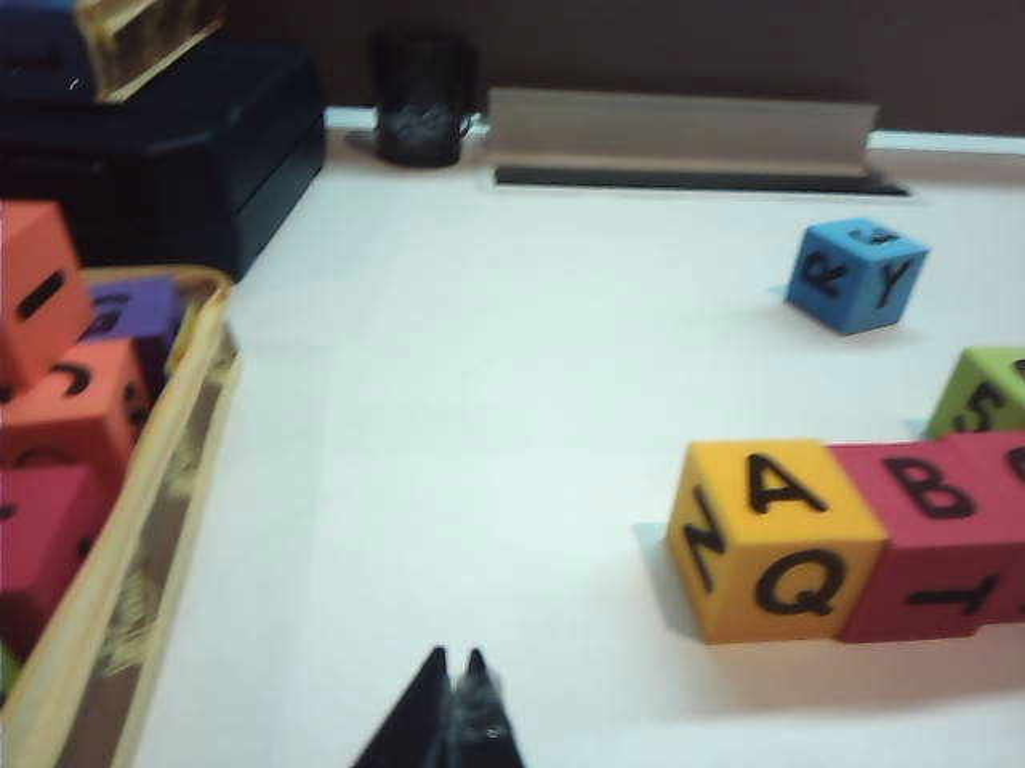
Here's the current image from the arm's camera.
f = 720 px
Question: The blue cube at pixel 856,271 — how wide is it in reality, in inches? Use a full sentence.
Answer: For the blue cube at pixel 856,271, the width is 3 inches.

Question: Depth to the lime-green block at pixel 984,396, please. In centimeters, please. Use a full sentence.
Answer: The distance from the camera to the lime-green block at pixel 984,396 is 32 centimeters.

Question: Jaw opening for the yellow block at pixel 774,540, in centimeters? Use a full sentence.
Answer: The real-world width of the yellow block at pixel 774,540 is close to 8 centimeters.

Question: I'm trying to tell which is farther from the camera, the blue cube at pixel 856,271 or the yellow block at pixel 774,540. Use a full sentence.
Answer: Out of the blue cube at pixel 856,271 and the yellow block at pixel 774,540, the one further from the camera is the blue cube.

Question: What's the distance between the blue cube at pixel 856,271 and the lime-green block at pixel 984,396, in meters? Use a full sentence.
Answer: The actual distance between the blue cube at pixel 856,271 and the lime-green block at pixel 984,396 is close to 0.12 meters.

